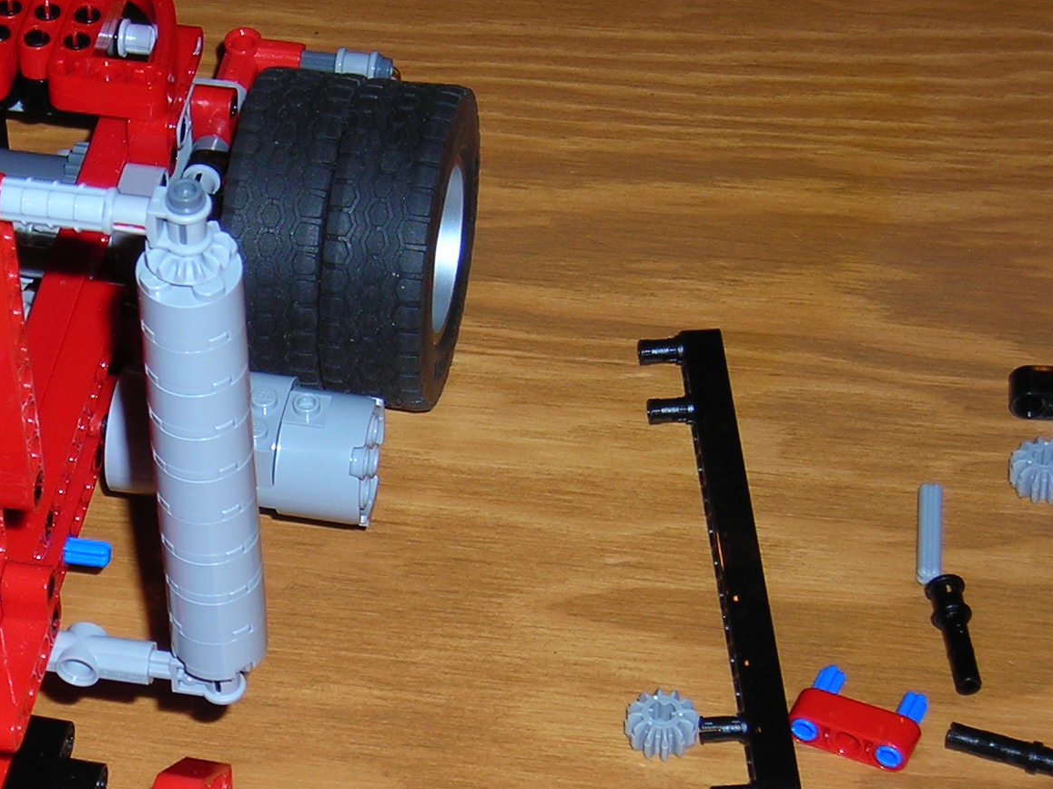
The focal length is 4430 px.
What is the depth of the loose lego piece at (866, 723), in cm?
80.1
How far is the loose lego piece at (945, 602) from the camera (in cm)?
81.8
